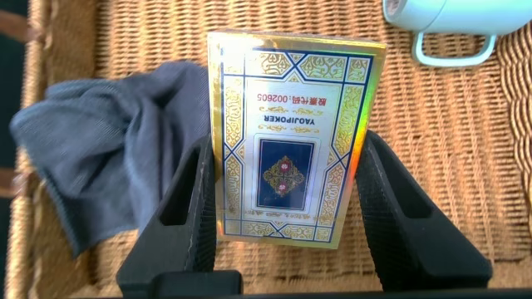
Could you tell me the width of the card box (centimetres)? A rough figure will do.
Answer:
6 cm
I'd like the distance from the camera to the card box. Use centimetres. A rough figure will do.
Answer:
9 cm
